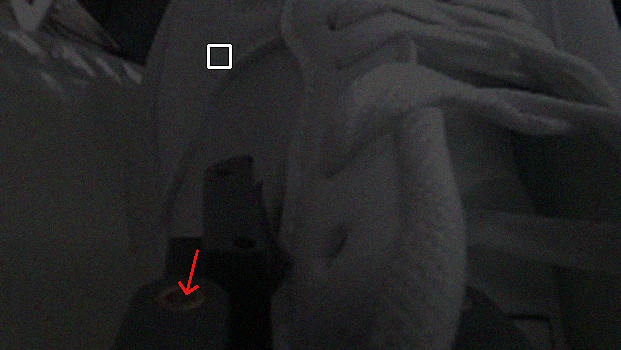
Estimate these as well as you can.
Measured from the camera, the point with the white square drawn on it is 14.1 cm away.
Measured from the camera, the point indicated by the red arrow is 7.7 cm away.
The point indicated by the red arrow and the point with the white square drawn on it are 7.8 cm apart.
